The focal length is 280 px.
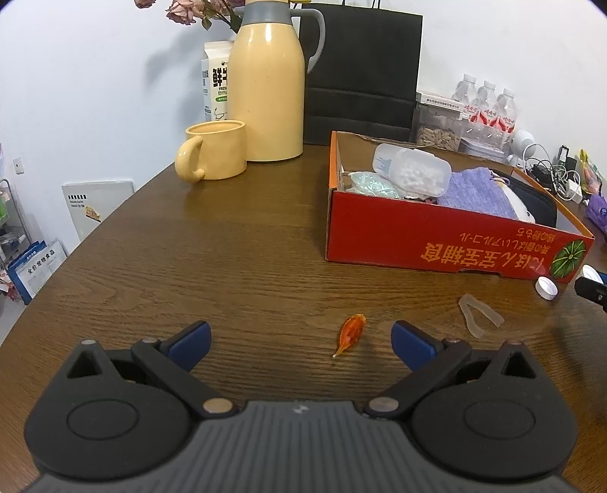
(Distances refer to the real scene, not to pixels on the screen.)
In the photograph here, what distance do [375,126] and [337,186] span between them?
0.408 meters

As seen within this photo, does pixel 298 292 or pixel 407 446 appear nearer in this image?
pixel 407 446

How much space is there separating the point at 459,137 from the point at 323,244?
468mm

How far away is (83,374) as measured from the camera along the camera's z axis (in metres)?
0.067

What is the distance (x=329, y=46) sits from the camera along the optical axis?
464 millimetres

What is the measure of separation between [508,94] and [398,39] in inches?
13.71

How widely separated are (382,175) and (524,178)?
281 mm

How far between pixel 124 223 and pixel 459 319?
0.383 meters

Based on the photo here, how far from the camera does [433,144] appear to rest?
0.535 meters

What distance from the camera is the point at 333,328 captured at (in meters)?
0.199

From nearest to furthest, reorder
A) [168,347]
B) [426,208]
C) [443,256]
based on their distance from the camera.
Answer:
1. [168,347]
2. [426,208]
3. [443,256]

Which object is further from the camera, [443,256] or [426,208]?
[443,256]

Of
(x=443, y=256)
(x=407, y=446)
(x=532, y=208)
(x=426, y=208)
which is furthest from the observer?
(x=532, y=208)

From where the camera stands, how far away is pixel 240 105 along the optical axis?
1.362ft

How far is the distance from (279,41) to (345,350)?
17.68 inches

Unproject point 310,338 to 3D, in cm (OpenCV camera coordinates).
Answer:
(0.6, 5.9, 19.1)

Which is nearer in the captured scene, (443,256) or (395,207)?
(395,207)

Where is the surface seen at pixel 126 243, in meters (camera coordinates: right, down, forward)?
(-0.195, -0.011, 0.274)

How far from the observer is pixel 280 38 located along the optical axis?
36.1cm

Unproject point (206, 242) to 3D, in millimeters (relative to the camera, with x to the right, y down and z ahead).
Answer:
(-97, -11, 279)

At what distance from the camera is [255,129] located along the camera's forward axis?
1.420ft

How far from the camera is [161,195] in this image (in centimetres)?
36.9

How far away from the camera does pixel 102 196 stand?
84.4cm
